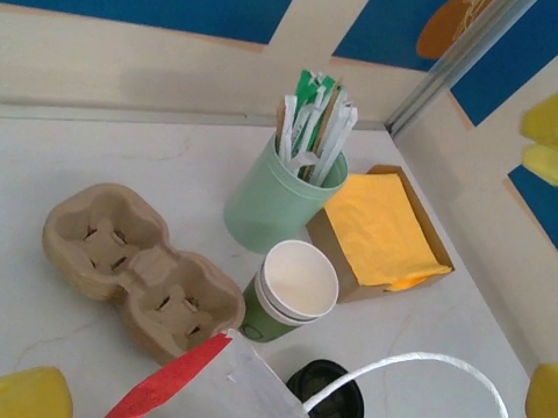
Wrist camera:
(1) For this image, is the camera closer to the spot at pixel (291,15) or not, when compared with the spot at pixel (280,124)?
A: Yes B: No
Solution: B
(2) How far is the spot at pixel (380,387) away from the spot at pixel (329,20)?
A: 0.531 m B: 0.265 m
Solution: A
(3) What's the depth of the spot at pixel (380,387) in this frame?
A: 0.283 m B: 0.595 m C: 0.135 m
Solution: B
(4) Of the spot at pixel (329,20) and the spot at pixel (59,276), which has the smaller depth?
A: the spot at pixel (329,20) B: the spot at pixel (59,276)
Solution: B
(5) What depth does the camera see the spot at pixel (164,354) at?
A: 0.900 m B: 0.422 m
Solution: B
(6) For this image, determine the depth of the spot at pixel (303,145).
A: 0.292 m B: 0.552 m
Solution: B
